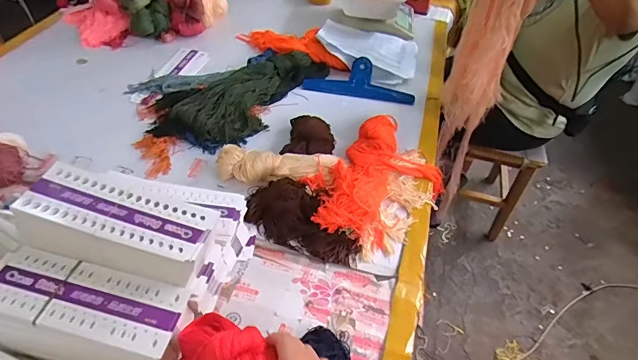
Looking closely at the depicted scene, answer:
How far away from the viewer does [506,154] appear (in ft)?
4.53

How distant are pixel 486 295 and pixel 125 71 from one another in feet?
4.78

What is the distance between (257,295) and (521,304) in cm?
124.5

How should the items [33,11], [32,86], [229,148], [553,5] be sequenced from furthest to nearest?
[33,11]
[553,5]
[32,86]
[229,148]

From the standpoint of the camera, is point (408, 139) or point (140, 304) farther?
point (408, 139)

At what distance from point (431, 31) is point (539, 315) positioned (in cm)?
111.9

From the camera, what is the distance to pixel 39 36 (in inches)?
44.89

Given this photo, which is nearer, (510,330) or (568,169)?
(510,330)

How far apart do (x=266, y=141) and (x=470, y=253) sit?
3.701 feet

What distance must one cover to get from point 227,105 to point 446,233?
1.16 meters

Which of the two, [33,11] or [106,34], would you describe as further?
[33,11]

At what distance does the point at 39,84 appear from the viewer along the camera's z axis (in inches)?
39.90

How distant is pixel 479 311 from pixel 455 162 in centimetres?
56.1

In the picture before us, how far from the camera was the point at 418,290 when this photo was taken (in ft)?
2.20

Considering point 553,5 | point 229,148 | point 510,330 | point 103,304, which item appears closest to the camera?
point 103,304

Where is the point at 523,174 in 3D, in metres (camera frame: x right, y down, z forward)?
(0.747, -0.019, 1.423)

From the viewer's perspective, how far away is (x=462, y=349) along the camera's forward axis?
133.1cm

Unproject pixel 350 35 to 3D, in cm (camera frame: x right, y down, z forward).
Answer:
(9.8, -44.2, 119.0)

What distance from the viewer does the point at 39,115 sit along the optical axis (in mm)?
932

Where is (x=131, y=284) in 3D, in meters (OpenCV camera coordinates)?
(-0.243, 0.135, 0.503)

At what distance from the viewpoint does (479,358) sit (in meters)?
1.31

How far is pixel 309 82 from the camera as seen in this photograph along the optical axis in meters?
1.08

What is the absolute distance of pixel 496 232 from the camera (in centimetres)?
169.1
